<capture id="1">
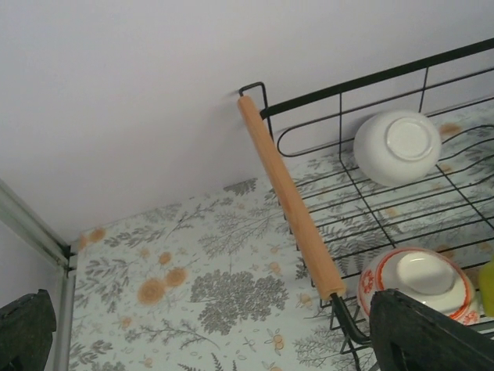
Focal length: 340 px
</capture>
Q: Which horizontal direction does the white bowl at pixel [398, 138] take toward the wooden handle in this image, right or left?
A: Left
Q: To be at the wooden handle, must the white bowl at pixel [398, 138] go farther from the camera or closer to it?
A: Closer
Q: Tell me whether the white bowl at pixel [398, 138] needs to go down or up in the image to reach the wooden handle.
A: Down
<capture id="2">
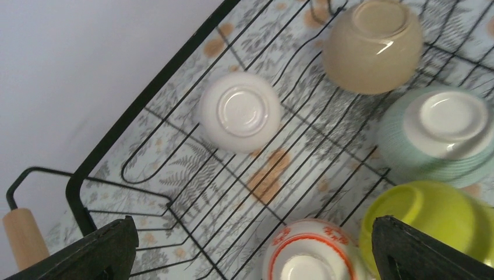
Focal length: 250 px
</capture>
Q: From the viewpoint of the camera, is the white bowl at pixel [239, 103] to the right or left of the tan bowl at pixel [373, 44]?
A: Left
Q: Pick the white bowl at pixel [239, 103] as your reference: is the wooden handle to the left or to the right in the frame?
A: Left
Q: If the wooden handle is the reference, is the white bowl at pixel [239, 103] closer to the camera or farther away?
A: Farther
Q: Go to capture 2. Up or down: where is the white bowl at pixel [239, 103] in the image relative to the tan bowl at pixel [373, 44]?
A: Down
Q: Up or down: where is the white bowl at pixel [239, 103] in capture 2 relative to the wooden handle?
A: Up
